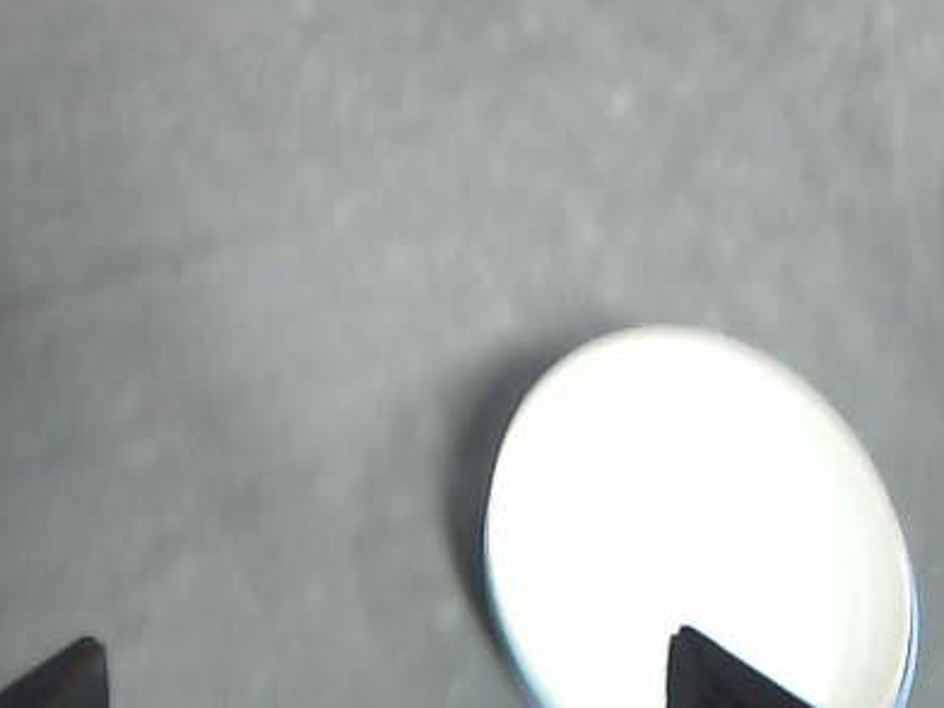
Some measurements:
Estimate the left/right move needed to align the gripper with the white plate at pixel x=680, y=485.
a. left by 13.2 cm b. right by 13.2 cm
b.

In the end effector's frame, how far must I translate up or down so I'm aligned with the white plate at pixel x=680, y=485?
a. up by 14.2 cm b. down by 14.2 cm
b.

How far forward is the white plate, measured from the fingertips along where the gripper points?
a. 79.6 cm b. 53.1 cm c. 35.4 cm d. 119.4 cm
c.

